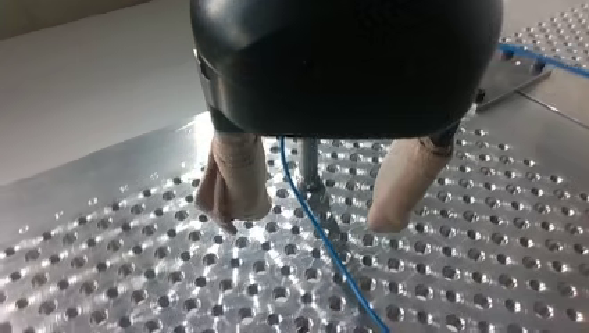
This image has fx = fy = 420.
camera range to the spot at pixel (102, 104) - 0.348 m
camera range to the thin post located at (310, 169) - 0.262 m
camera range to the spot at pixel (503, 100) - 0.339 m
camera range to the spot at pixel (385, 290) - 0.216 m
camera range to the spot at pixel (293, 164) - 0.289 m
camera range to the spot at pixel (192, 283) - 0.222 m
